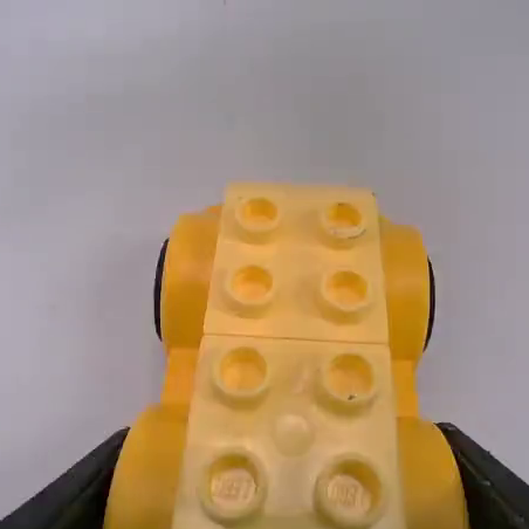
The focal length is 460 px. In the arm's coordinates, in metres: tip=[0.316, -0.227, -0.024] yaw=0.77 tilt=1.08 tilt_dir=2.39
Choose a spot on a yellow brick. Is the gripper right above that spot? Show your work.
Yellow brick: pixel (297, 268)
Spot straight below the gripper: (285, 451)
Gap right in the picture ≈ 0.006 m
Gap up in the picture ≈ 0.022 m
Picture right, in the arm's axes = (cos(yaw), sin(yaw)) = (cos(0.77), sin(0.77)) = (0.718, 0.696)
Picture up, in the arm's axes = (-sin(yaw), cos(yaw)) = (-0.696, 0.718)
Move = gap right × picture right + gap up × picture up = 0.006 × (0.718, 0.696) + 0.022 × (-0.696, 0.718) = (-0.011, 0.020) m
New position = tip + move = (0.316, -0.227) + (-0.011, 0.020) = (0.305, -0.207) m
Distance to move = √((-0.011)² + 0.020²) = 0.023 m
Lined up (within 0.02 m)? 0.023 ≥ 0.02, so no
